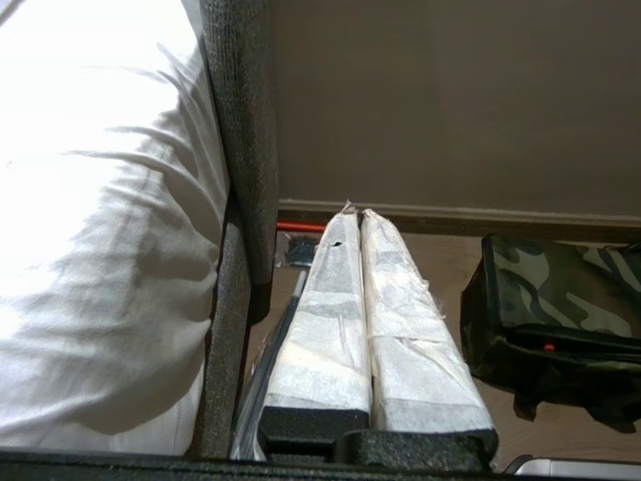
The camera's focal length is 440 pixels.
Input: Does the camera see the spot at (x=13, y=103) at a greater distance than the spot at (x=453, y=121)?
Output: No.
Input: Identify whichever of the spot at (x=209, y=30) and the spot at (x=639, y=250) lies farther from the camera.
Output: The spot at (x=639, y=250) is deeper.
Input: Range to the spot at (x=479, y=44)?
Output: I'd say 69.4 centimeters.
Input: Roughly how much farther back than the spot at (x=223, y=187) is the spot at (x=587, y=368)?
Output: My estimate is 13.5 centimeters.
